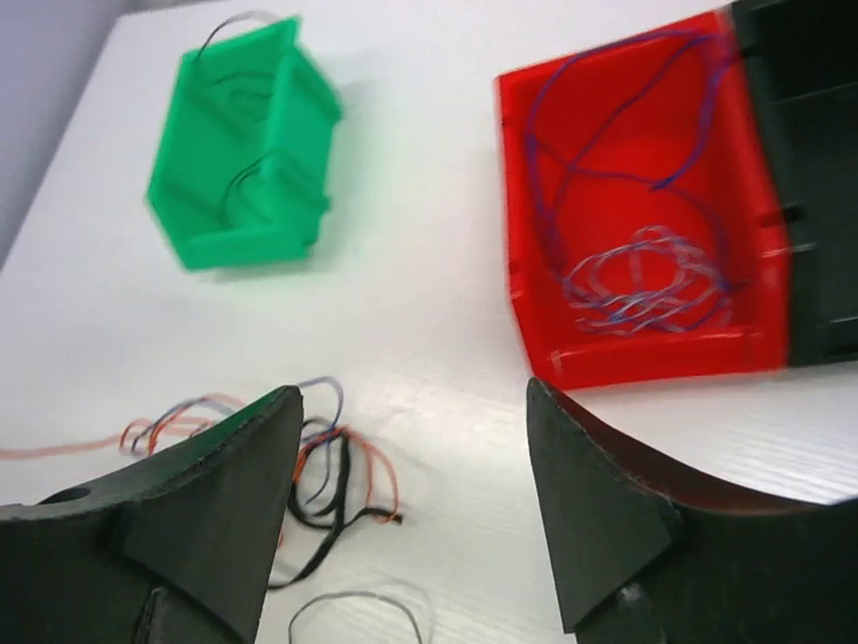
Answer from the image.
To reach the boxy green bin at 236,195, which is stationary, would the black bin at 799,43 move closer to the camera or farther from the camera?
farther
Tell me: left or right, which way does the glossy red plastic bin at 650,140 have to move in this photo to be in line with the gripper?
left
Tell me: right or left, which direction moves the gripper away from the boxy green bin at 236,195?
right
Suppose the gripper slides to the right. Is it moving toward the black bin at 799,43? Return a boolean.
True
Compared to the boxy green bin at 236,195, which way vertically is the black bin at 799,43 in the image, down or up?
up
